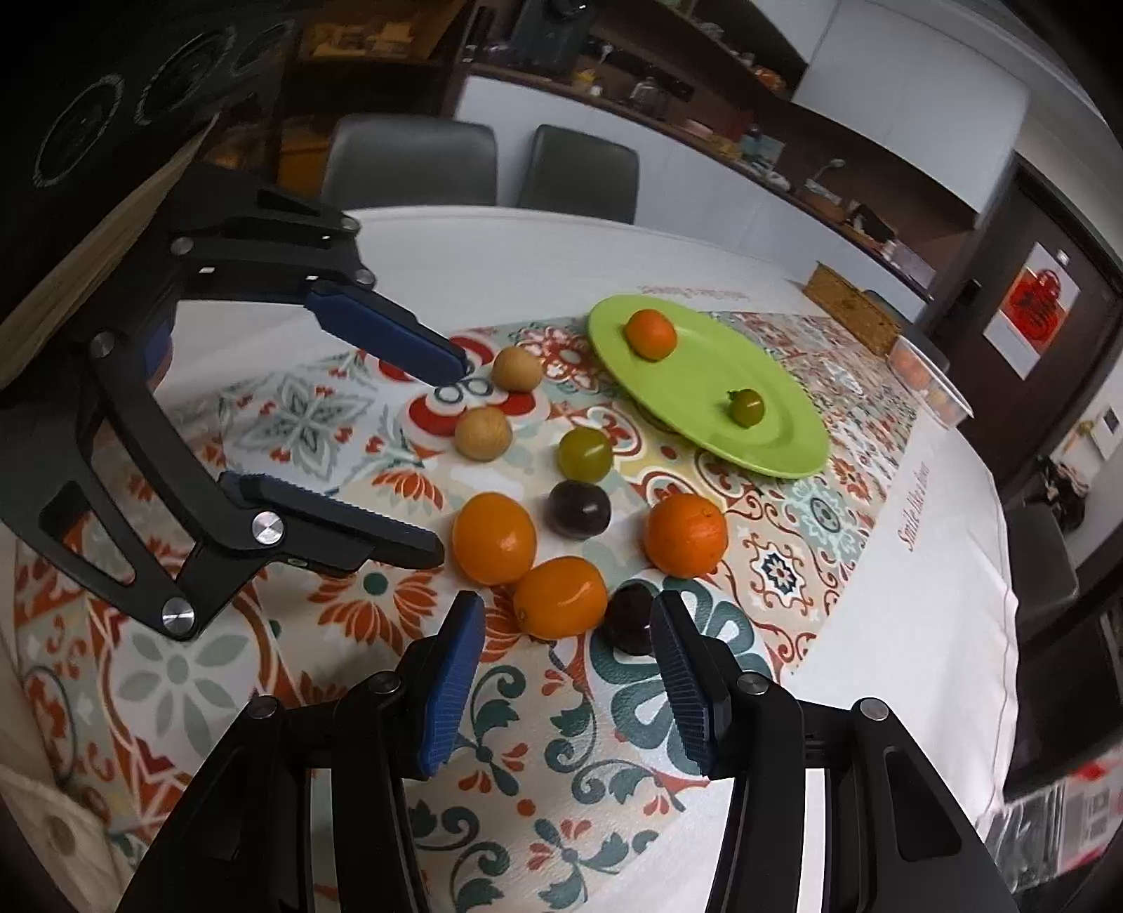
Question: If a pan meant to centre the woven box located at x=828, y=290 went the wrong way, which edge of the view would the woven box located at x=828, y=290 drift toward, right or left?
Answer: Right

Question: Would panning the wrist camera slightly left bring the woven box located at x=828, y=290 nearer the image centre?
Answer: No

